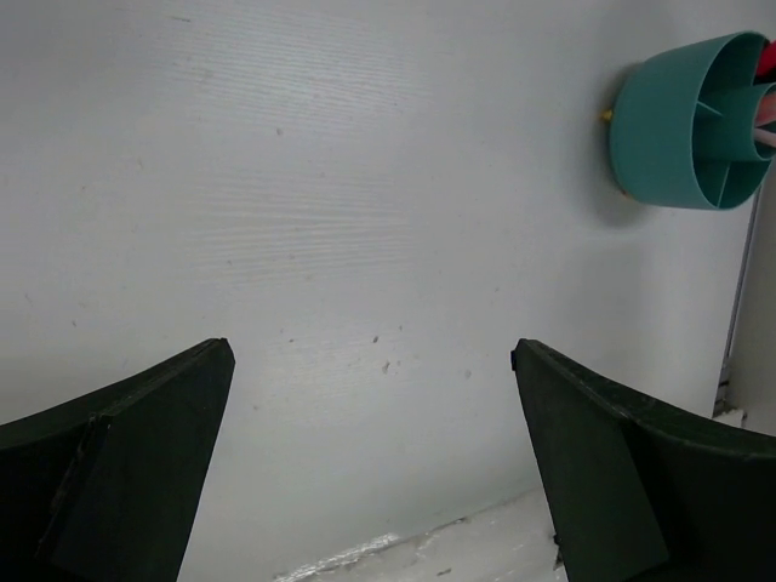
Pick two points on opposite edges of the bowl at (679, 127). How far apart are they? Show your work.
True span ≈ 13.6 cm
Edges: (688, 45), (688, 207)
Span in pixels = 207 - 45 = 162 px
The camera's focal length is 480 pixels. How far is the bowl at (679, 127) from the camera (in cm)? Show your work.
Distance = focal length * true span / span in pixels = 480 * 13.6 / 162 = 40.3 cm
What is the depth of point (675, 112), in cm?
38.6
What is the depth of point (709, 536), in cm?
6.3
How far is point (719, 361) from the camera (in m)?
0.675
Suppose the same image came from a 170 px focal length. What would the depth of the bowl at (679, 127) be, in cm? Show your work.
Distance = focal length * true span / span in pixels = 170 * 13.6 / 162 = 14.3 cm
